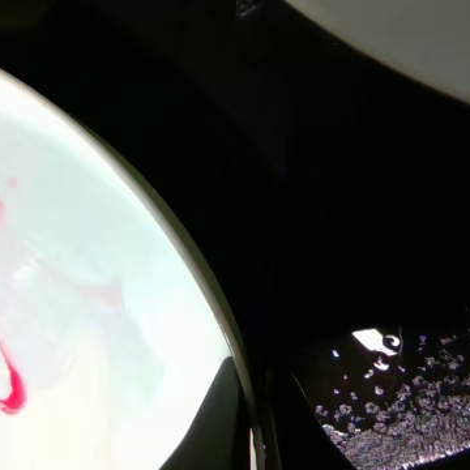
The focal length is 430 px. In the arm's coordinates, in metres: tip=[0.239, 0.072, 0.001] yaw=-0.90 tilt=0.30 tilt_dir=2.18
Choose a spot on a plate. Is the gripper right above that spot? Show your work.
Plate: pixel (0, 273)
Where the gripper would land: (258, 350)
Gap right in the picture ≈ -0.069 m
Gap up in the picture ≈ 0.015 m
Picture right, in the arm's axes = (cos(yaw), sin(yaw)) = (cos(-0.90), sin(-0.90)) = (0.622, -0.783)
Picture up, in the arm's axes = (-sin(yaw), cos(yaw)) = (0.783, 0.622)
Move = gap right × picture right + gap up × picture up = -0.069 × (0.622, -0.783) + 0.015 × (0.783, 0.622) = (-0.031, 0.063) m
New position = tip + move = (0.239, 0.072) + (-0.031, 0.063) = (0.208, 0.135) m
Distance to move = √((-0.031)² + 0.063²) = 0.070 m
Lined up (within 0.02 m)? 0.070 ≥ 0.02, so no
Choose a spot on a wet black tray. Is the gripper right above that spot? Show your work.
Wet black tray: pixel (443, 313)
Where the gripper would land: (258, 350)
Gap right in the picture ≈ 0.040 m
Gap up in the picture ≈ 0.020 m
Picture right, in the arm's axes = (cos(yaw), sin(yaw)) = (cos(-0.90), sin(-0.90)) = (0.622, -0.783)
Picture up, in the arm's axes = (-sin(yaw), cos(yaw)) = (0.783, 0.622)
Move = gap right × picture right + gap up × picture up = 0.040 × (0.622, -0.783) + 0.020 × (0.783, 0.622) = (0.041, -0.019) m
New position = tip + move = (0.239, 0.072) + (0.041, -0.019) = (0.280, 0.053) m
Distance to move = √(0.041² + (-0.019)²) = 0.045 m
Lined up (within 0.02 m)? 0.045 ≥ 0.02, so no
